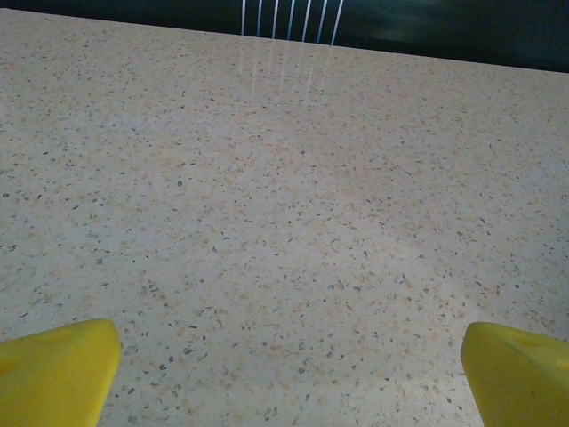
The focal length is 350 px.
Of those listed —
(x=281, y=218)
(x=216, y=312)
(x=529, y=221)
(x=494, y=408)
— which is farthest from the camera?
(x=529, y=221)

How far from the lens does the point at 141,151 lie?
243 mm

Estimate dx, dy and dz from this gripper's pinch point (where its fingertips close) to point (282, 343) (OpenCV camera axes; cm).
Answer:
(-0.2, 2.9, 7.4)

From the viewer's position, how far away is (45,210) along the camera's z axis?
0.199 m

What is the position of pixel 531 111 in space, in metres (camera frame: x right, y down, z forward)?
(0.265, -0.109, 0.367)

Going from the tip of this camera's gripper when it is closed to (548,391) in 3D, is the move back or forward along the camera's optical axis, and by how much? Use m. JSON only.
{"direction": "back", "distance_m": 0.029}

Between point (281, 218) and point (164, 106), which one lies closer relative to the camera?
point (281, 218)

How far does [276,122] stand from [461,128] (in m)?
0.177

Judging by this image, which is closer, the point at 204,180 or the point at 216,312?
the point at 216,312

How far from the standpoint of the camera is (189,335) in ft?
0.535

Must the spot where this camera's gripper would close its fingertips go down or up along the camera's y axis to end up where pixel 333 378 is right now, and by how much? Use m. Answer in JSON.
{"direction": "down", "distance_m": 0.042}

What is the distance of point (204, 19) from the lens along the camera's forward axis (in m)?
0.397

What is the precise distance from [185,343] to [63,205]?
11.5 centimetres

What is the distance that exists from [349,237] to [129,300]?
0.129 meters

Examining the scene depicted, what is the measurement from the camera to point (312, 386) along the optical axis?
15.6cm

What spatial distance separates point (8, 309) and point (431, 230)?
0.788 ft

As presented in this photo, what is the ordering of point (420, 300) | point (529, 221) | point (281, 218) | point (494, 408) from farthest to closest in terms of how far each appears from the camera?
point (529, 221), point (281, 218), point (420, 300), point (494, 408)

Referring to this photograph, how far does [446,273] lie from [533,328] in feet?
0.173

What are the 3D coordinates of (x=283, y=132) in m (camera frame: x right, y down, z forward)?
(-0.001, -0.064, 0.279)

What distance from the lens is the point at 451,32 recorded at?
1.412 ft

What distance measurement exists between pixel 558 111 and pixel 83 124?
18.47 inches

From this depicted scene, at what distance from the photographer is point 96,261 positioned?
0.598 feet

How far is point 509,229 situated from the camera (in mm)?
242

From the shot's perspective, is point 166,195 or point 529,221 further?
point 529,221

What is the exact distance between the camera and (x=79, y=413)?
78mm

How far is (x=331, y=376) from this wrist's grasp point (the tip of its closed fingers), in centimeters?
8.1

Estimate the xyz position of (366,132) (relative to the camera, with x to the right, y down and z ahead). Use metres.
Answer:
(0.071, -0.069, 0.297)
